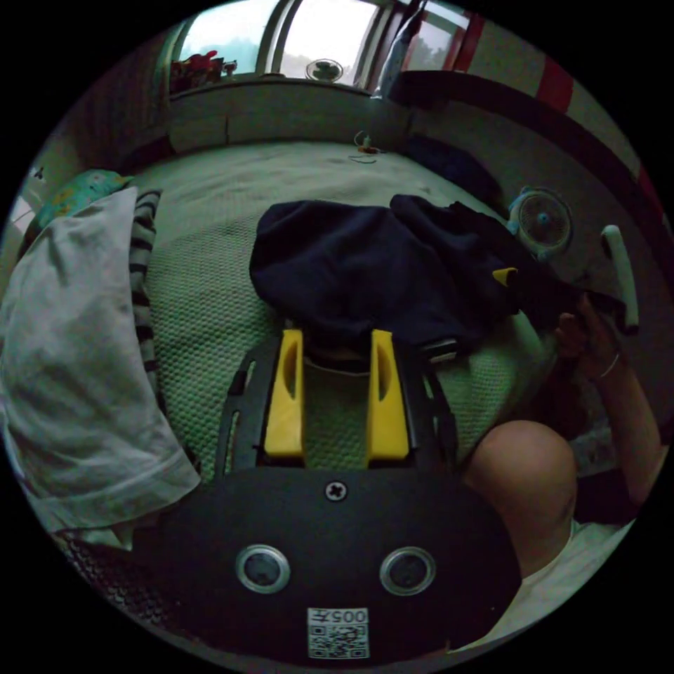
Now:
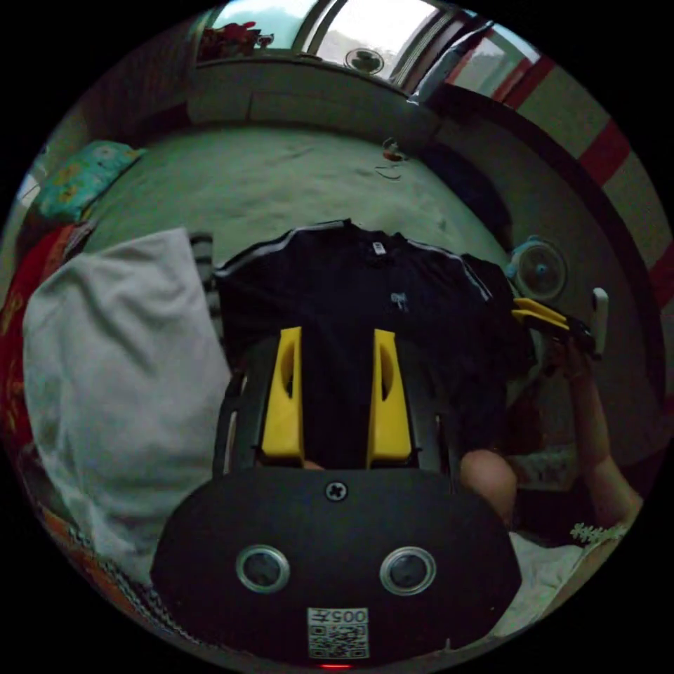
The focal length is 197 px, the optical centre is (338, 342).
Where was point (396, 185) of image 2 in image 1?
[372, 167]
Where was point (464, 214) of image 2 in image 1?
[450, 187]
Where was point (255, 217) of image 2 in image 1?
[217, 194]
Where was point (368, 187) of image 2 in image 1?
[340, 168]
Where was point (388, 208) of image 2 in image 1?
[361, 177]
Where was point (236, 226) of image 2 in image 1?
[198, 203]
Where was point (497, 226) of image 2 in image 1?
[488, 196]
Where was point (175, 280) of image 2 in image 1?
[114, 215]
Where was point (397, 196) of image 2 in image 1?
[371, 172]
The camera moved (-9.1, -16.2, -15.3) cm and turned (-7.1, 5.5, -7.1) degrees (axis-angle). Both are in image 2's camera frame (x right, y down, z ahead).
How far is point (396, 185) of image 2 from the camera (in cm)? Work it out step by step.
In image 1: (372, 167)
Lens distortion: too large to triangulate
Depth by eye ≈ 87.0 cm
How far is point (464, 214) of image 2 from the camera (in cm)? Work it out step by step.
In image 1: (450, 187)
Lens distortion: too large to triangulate
Depth by eye ≈ 107.6 cm
